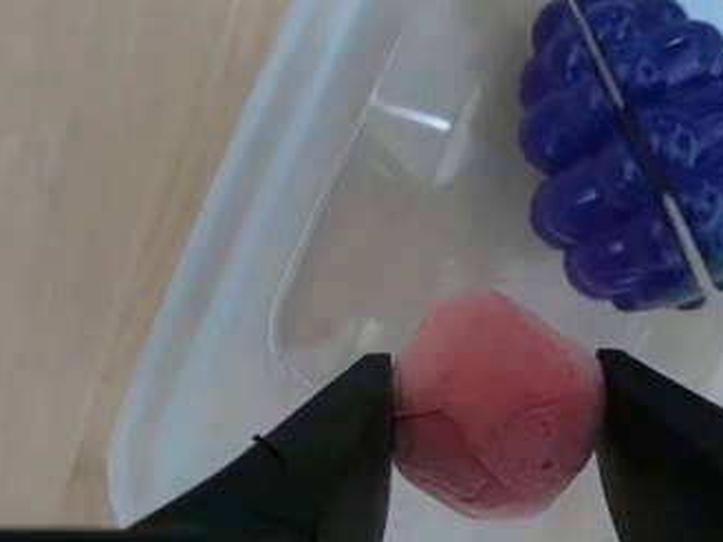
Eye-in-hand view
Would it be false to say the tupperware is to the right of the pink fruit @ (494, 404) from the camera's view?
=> yes
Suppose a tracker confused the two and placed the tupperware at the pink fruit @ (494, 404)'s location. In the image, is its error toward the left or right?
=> right
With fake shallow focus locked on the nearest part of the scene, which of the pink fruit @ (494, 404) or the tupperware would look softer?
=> the tupperware
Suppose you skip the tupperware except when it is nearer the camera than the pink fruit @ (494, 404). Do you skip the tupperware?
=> yes
